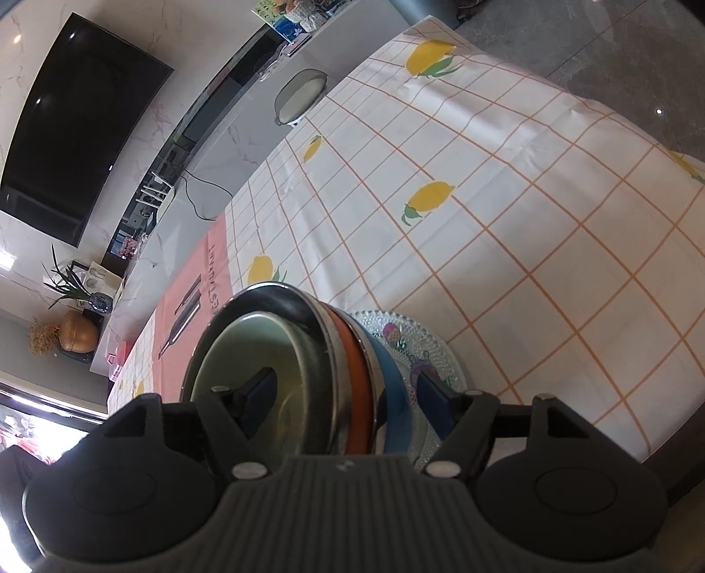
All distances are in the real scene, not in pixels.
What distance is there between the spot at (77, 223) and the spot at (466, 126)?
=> approximately 198.7 centimeters
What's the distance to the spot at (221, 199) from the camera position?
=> approximately 149.0 centimeters
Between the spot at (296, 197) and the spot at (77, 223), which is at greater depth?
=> the spot at (77, 223)
